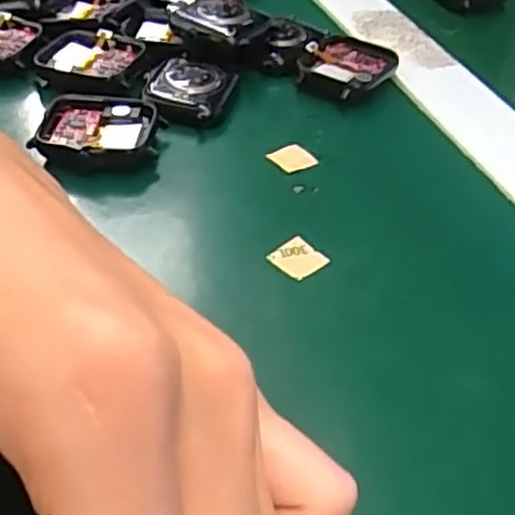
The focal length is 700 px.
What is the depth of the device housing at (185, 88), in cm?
30.1
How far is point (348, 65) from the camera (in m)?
0.315
